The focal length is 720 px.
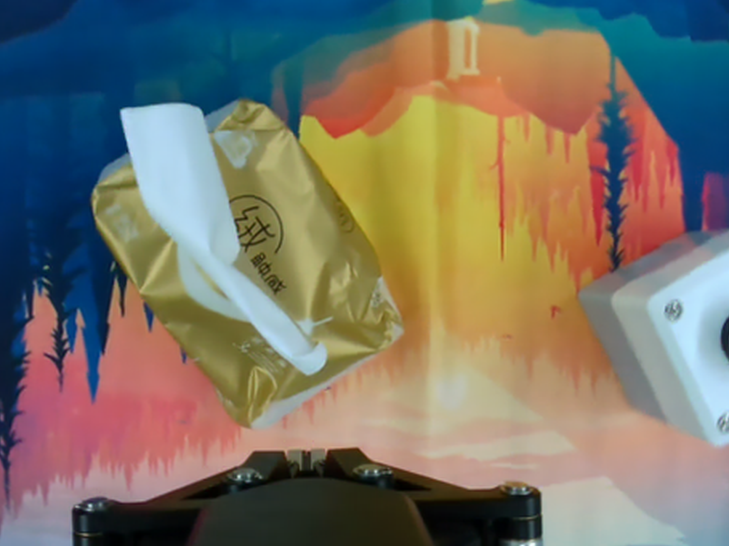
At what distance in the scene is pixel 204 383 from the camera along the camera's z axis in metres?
0.36

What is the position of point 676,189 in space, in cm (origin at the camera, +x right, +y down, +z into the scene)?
(15.9, -4.3, 38.5)

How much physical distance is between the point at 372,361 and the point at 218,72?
0.536 feet

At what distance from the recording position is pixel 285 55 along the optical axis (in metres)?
0.36

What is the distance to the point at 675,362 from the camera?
1.027 feet

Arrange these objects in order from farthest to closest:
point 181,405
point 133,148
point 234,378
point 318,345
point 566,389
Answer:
point 566,389 → point 181,405 → point 234,378 → point 318,345 → point 133,148

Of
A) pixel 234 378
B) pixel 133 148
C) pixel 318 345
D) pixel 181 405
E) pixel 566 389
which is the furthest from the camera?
pixel 566 389

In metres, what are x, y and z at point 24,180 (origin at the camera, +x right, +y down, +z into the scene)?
(-0.166, -0.046, 0.345)

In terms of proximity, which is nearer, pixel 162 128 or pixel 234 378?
pixel 162 128

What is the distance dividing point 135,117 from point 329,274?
0.337 feet

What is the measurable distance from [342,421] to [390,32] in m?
0.20

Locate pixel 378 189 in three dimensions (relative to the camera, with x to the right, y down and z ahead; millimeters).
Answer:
(7, -42, 363)

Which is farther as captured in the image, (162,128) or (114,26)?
(114,26)

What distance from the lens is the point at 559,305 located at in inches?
14.95

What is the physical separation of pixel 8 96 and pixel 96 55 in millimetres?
47

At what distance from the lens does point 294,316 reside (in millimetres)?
299

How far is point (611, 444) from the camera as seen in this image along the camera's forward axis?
0.39 m

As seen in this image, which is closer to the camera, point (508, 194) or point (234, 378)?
point (234, 378)

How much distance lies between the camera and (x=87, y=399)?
13.85 inches

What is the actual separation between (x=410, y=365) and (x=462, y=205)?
0.09 meters

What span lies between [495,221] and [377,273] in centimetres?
7.8

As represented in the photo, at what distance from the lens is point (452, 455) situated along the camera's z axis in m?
0.38

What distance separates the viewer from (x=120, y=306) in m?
0.35
